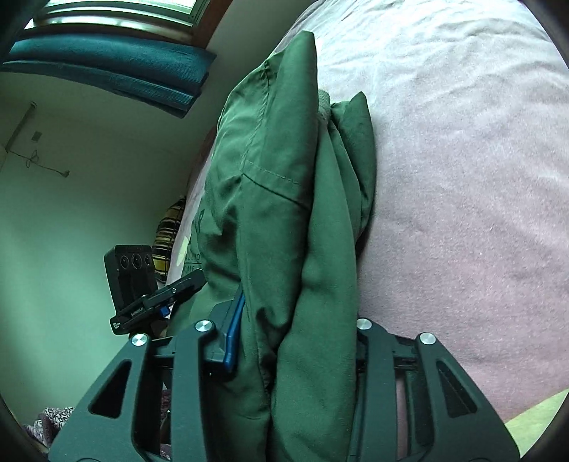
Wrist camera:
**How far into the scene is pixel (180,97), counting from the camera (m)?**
Pixel (180,97) sits about 0.573 m away.

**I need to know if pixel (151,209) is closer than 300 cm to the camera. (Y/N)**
Y.

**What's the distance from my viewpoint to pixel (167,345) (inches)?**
It's about 2.8 in away.

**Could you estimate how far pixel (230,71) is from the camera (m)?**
Pixel (230,71) sits about 0.627 m away.

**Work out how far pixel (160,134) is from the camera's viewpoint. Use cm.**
Pixel (160,134) sits about 105.3 cm away.

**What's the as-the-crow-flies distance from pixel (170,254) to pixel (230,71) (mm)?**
Estimated: 821 mm.

